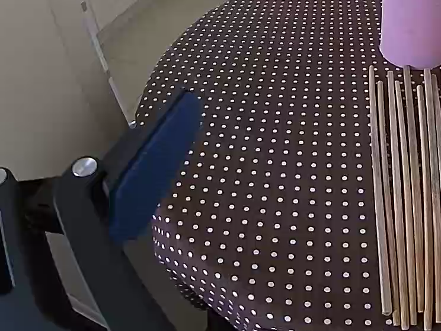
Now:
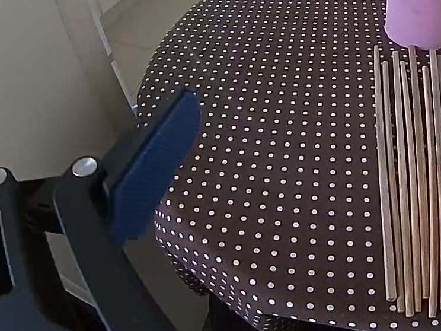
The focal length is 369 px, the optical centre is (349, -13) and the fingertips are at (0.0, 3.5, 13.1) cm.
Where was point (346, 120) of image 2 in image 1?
[341, 139]
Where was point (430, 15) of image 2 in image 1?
[424, 35]
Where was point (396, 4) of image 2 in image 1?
[391, 24]
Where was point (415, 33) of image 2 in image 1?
[410, 53]
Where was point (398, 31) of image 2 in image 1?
[392, 51]
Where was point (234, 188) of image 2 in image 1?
[232, 206]
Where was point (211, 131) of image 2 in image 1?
[209, 150]
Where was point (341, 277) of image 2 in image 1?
[337, 292]
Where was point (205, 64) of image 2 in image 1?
[203, 84]
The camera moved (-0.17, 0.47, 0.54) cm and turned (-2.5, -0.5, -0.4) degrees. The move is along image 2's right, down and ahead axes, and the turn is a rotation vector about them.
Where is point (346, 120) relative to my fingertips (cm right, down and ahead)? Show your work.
Match in image 1: (341, 139)
Lens distortion: too large to triangulate
Estimated depth ≈ 28.7 cm
Right of the camera ≈ -0.3 cm
Down from the camera ≈ 10.8 cm
From the fingertips = (right, down, depth) − fingertips = (-0.3, 10.8, 28.7) − (0.0, 3.5, 13.1) = (-0.3, 7.3, 15.6) cm
Between the fingers? no
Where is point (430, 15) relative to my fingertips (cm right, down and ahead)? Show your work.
Match in image 1: (424, 35)
Lens distortion: small
With the camera's turn undone = (424, 35) rotated by (2.5, 0.5, 0.4) degrees = (427, 19)
Parallax in y = 19 − 15 = 4 px, too small to triangulate
Estimated depth ≈ 35.9 cm
Right of the camera = (x − centre x) × depth / focal length = (430 − 349) × 35.9 / 369 = 7.9 cm
Down from the camera = (y − centre y) × depth / focal length = (15 − (-13)) × 35.9 / 369 = 2.7 cm
From the fingertips = (right, down, depth) − fingertips = (7.9, 2.7, 35.9) − (0.0, 3.5, 13.1) = (7.9, -0.8, 22.8) cm
Between the fingers? no
